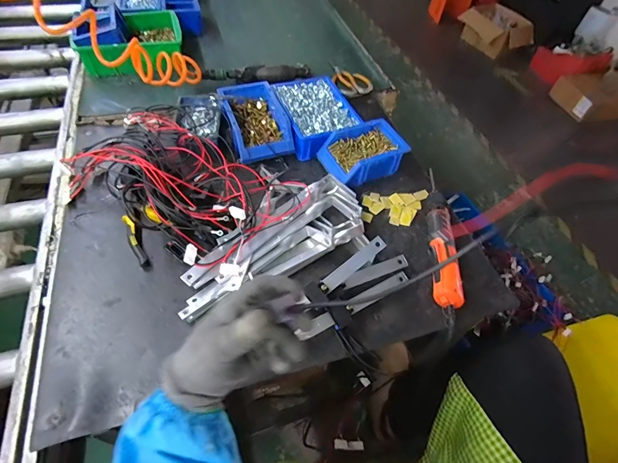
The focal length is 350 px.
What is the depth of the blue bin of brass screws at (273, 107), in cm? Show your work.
Edge pixels: (247, 84), (268, 158)
True size parallel to the image plane ≈ 16.5 cm
Size in pixels = √((268 - 247)² + (158 - 84)²) = 77 px
Distance from the camera = focal length × true size / size in pixels = 350 × 16.5 / 77 = 75.0 cm
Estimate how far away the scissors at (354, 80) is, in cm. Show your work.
Edge pixels: (329, 62), (372, 90)
True size parallel to the image plane ≈ 13.6 cm
Size in pixels = √((372 - 329)² + (90 - 62)²) = 51 px
Distance from the camera = focal length × true size / size in pixels = 350 × 13.6 / 51 = 93.3 cm
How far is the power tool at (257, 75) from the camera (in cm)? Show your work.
Edge pixels: (202, 75), (311, 72)
True size parallel to the image plane ≈ 27.3 cm
Size in pixels = √((311 - 202)² + (75 - 72)²) = 109 px
Distance from the camera = focal length × true size / size in pixels = 350 × 27.3 / 109 = 87.7 cm
